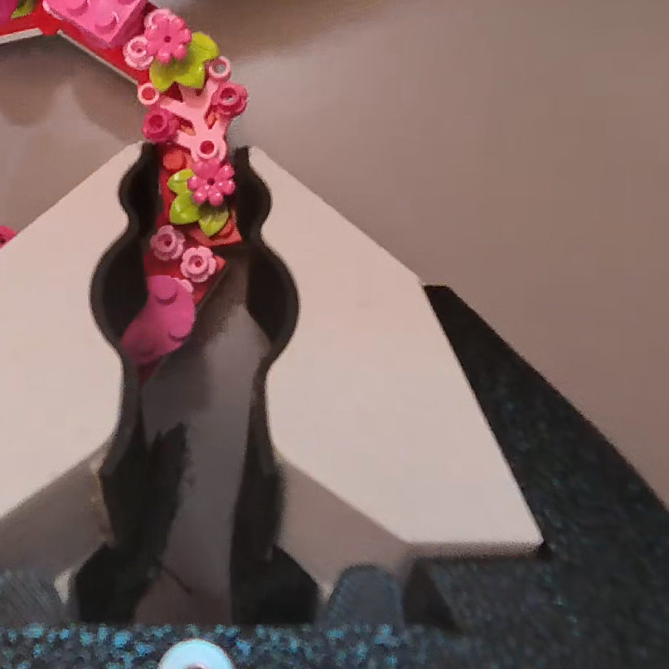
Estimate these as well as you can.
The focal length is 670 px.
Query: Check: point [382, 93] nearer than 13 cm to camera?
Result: no
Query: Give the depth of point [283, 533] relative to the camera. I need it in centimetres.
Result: 7.9 cm
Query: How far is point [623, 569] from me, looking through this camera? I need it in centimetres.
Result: 7.3 cm
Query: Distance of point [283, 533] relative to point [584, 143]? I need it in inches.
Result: 5.0 in
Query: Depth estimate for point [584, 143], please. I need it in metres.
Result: 0.165 m
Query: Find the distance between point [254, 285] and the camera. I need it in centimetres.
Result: 10.6 cm
